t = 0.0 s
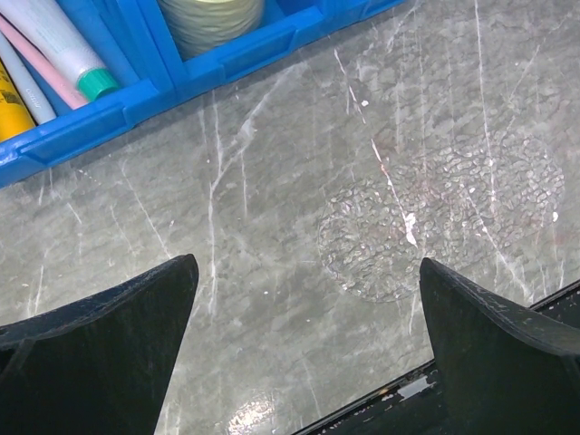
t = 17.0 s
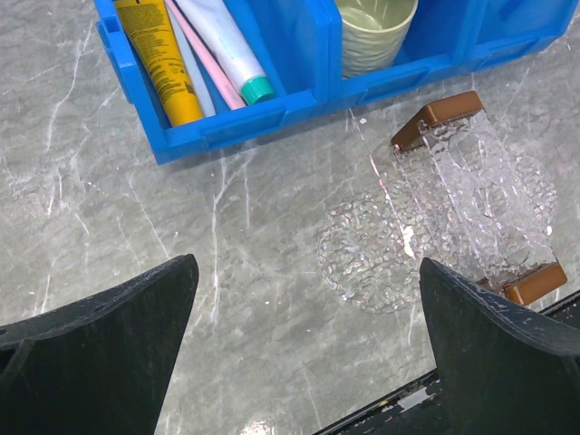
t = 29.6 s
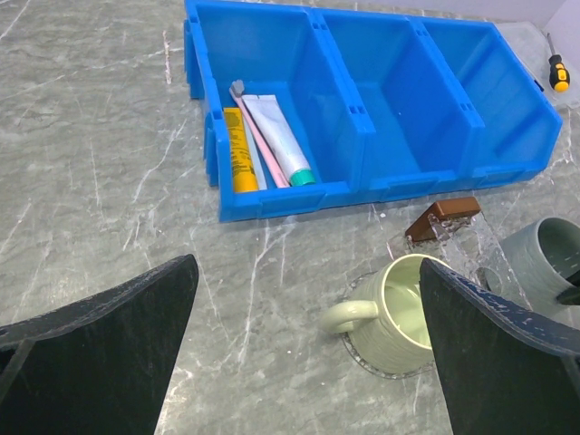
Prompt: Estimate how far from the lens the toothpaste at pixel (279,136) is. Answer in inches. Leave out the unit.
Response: 19.0

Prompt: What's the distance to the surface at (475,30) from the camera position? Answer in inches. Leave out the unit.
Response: 22.4

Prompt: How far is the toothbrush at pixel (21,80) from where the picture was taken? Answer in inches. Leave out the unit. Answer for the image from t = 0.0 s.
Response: 12.8

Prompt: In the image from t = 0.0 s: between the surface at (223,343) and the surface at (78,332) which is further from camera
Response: surface at (223,343)

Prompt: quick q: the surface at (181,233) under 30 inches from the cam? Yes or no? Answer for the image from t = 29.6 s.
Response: yes

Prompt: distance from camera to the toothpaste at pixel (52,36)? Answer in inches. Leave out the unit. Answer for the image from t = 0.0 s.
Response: 12.5

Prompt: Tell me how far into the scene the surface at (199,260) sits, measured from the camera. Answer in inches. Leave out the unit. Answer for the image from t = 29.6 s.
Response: 16.3

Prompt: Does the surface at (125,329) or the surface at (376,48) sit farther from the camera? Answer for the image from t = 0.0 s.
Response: surface at (376,48)

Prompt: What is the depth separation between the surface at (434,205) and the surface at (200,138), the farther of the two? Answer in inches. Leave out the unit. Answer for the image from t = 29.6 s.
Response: 2.7

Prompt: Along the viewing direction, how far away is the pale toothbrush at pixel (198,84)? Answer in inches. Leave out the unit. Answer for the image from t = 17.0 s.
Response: 14.6

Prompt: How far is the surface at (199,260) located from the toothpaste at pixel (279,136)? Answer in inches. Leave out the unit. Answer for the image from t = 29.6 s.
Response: 7.0

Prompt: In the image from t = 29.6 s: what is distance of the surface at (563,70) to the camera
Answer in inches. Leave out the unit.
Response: 25.0

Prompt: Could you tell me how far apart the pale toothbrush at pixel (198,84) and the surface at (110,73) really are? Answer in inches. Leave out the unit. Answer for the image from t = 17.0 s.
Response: 3.1

